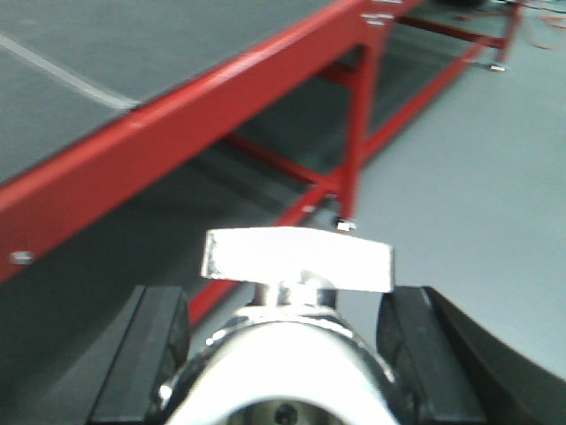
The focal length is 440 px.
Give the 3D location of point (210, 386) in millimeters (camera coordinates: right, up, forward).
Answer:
(-15, -39, 91)

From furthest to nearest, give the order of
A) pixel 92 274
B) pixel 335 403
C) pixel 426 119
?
pixel 426 119 > pixel 92 274 > pixel 335 403

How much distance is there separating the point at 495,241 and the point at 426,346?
1559 mm

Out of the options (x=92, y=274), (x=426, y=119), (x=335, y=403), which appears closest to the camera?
(x=335, y=403)

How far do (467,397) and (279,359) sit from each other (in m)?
0.04

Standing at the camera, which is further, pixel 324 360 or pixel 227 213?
pixel 227 213

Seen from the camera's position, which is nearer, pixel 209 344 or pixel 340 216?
pixel 209 344

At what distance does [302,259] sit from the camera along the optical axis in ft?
0.38

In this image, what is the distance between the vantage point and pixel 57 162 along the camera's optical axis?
0.54 metres

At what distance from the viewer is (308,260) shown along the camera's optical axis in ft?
0.38

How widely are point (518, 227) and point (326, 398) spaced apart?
166.4 centimetres

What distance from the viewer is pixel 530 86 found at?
219.8 cm

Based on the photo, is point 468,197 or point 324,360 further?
point 468,197

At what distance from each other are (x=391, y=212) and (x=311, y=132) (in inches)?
22.55

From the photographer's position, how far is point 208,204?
1.63m

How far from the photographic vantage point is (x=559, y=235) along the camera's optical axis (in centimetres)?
148.3

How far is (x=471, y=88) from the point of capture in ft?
7.12

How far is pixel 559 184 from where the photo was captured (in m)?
1.66

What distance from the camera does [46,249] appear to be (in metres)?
0.57

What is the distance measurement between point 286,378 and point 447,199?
1.67 meters

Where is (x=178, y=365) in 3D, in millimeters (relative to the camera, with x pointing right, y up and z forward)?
(-27, -43, 112)

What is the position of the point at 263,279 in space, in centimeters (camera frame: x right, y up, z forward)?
(-0.5, -2.1, 11.5)

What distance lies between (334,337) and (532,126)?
7.113 ft
